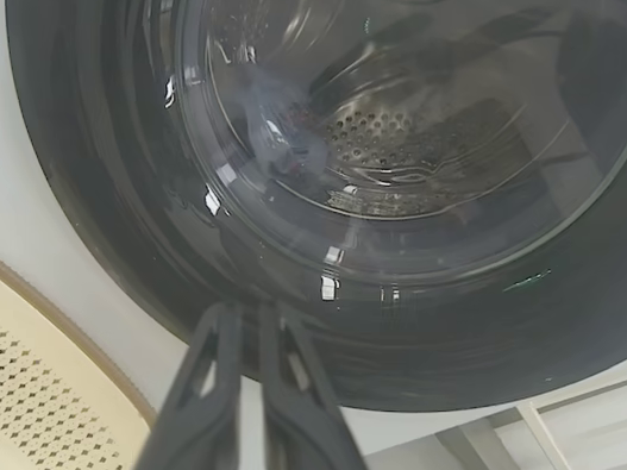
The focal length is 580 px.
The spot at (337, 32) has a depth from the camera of 38 cm.
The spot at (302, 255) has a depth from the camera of 43 cm.
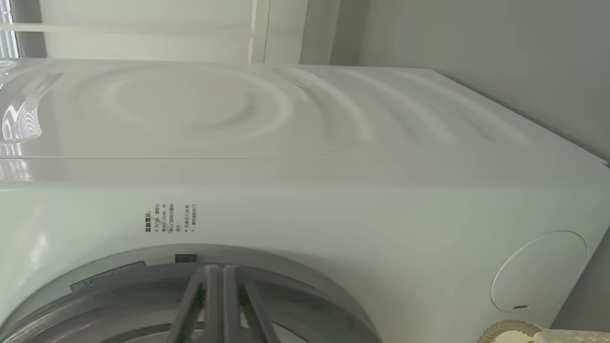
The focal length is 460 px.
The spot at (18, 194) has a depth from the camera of 35 cm.
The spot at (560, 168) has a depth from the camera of 53 cm.
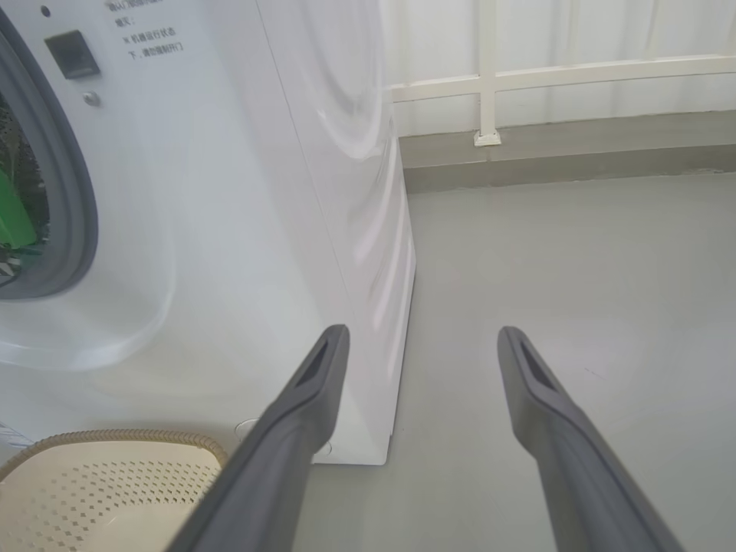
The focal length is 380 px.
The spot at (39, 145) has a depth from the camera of 26 cm.
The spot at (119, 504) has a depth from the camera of 49 cm.
